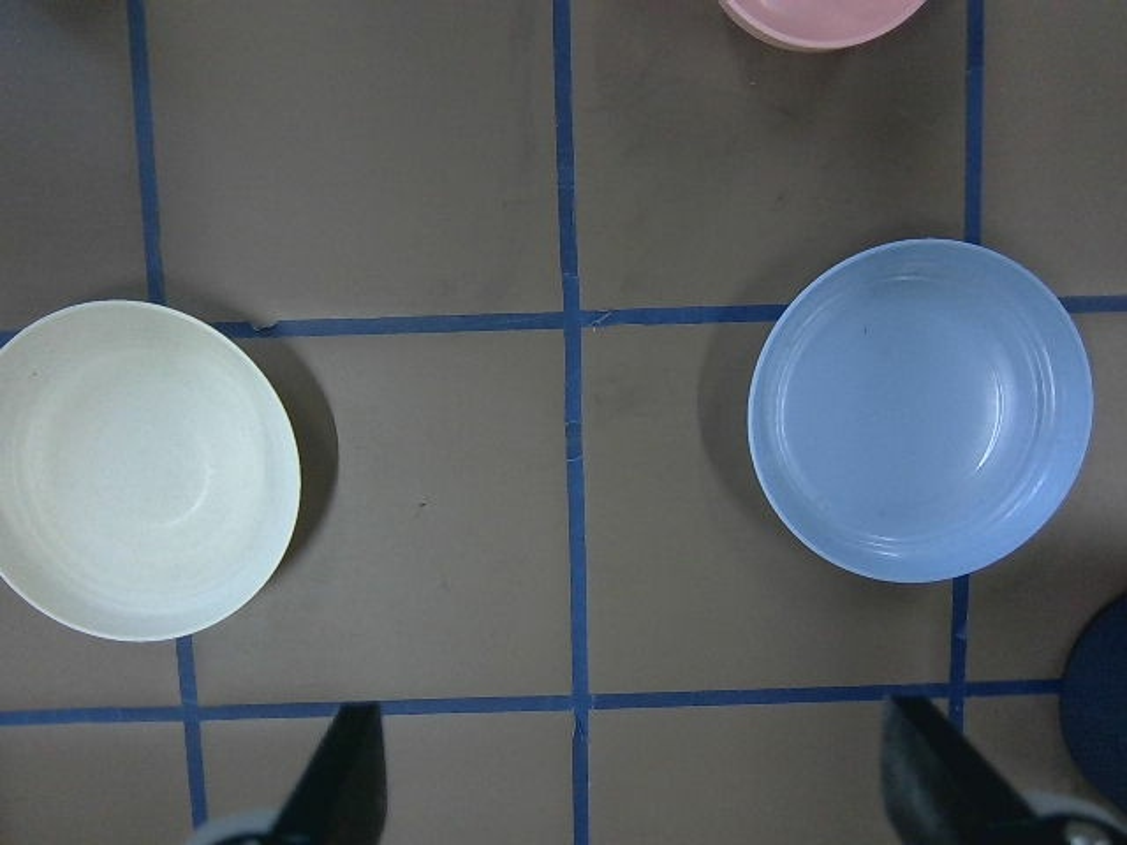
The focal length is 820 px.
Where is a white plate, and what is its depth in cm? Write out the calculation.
Pixel: (143, 465)
Edges: (150, 303), (150, 641)
Size in the image = 641 − 303 = 338 px
True size ≈ 20.1 cm
Distance = focal length × true size / size in the image = 820 × 20.1 / 338 = 48.8 cm
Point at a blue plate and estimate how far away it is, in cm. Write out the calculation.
Pixel: (918, 407)
Edges: (747, 411), (1092, 411)
Size in the image = 1092 − 747 = 345 px
True size ≈ 19.9 cm
Distance = focal length × true size / size in the image = 820 × 19.9 / 345 = 47.3 cm
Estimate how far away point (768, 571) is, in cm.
50.9
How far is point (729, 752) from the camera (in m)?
0.522
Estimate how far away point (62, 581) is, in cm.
49.7
